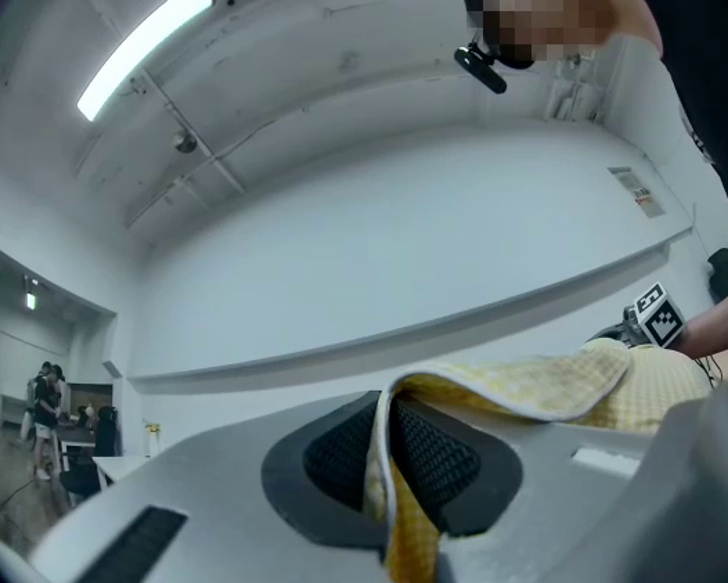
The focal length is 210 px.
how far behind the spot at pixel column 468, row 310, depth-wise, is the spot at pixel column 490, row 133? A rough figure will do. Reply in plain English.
395 millimetres, approximately.
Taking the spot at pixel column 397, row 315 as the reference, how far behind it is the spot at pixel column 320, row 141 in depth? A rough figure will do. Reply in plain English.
That's about 586 millimetres.
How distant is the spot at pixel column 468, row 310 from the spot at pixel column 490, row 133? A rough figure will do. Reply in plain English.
My estimate is 1546 millimetres.
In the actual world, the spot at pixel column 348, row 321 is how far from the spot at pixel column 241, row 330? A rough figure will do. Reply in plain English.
approx 704 millimetres
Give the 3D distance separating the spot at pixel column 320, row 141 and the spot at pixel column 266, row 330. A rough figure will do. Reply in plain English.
I'd say 1554 millimetres.
